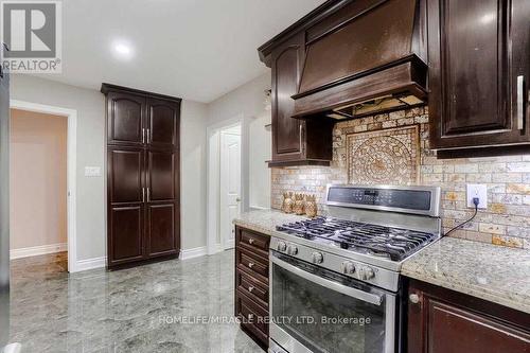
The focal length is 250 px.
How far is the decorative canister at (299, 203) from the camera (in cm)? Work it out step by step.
Edges: (299, 193), (298, 214)
Physical size ≈ 20.3 cm
Size in the image = √((299 − 298)² + (214 − 193)²) = 21 px
Distance from the camera = focal length × physical size / size in the image = 250 × 20.3 / 21 = 241.7 cm
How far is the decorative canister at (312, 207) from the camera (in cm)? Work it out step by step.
Edges: (310, 194), (311, 217)
Physical size ≈ 20.6 cm
Size in the image = √((311 − 310)² + (217 − 194)²) = 23 px
Distance from the camera = focal length × physical size / size in the image = 250 × 20.6 / 23 = 223.9 cm
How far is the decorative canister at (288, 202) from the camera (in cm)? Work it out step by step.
Edges: (288, 191), (287, 213)
Physical size ≈ 21.3 cm
Size in the image = √((288 − 287)² + (213 − 191)²) = 22 px
Distance from the camera = focal length × physical size / size in the image = 250 × 21.3 / 22 = 242.0 cm
